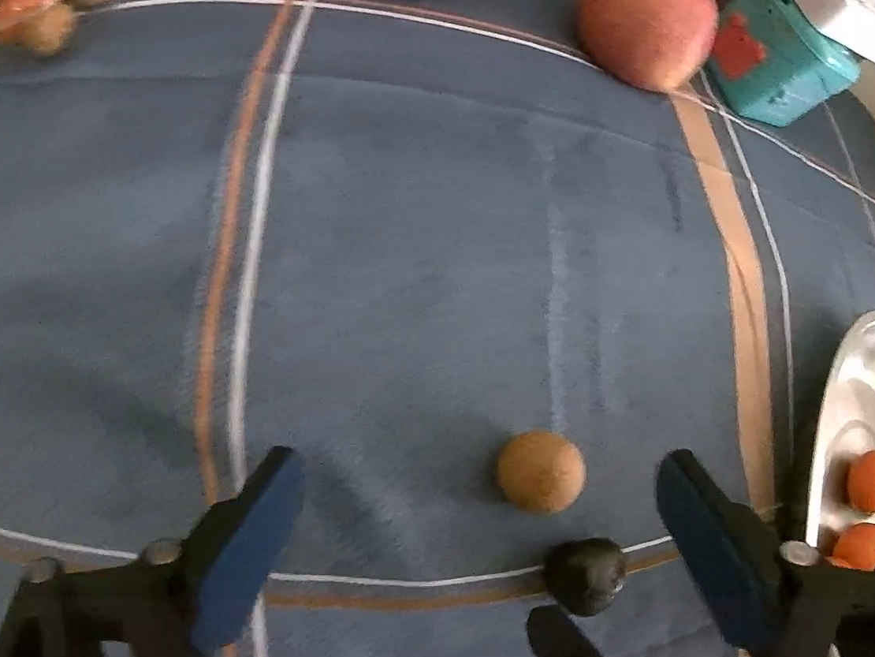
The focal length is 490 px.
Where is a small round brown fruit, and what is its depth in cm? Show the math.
Pixel: (541, 472)
Edges: (496, 461), (584, 483)
Apparent size = √((584 - 496)² + (483 - 461)²) = 91 px
Real size ≈ 2.6 cm
Depth = focal length × real size / apparent size = 490 × 2.6 / 91 = 14.0 cm
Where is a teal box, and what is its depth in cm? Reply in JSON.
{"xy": [778, 61], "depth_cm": 21.2}
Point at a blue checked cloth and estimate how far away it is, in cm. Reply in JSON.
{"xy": [431, 234], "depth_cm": 15.3}
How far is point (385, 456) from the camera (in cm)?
13.0
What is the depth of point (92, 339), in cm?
10.8
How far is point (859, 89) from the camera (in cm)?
38.8
